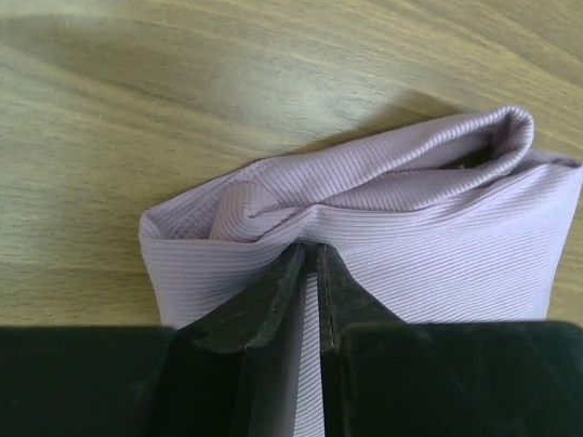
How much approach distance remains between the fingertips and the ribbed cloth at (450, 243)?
9 mm
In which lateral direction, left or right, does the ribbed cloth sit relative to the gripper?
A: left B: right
B
